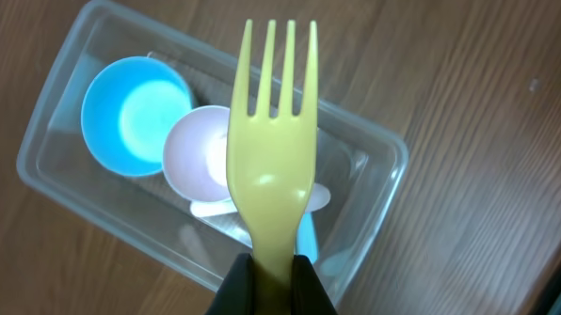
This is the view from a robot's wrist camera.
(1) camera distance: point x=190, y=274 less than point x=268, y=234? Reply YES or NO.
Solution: NO
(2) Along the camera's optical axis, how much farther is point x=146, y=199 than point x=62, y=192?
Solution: 0.084 meters
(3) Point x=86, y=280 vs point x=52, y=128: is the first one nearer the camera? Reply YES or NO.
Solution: NO
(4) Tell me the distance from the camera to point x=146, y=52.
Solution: 0.369 meters
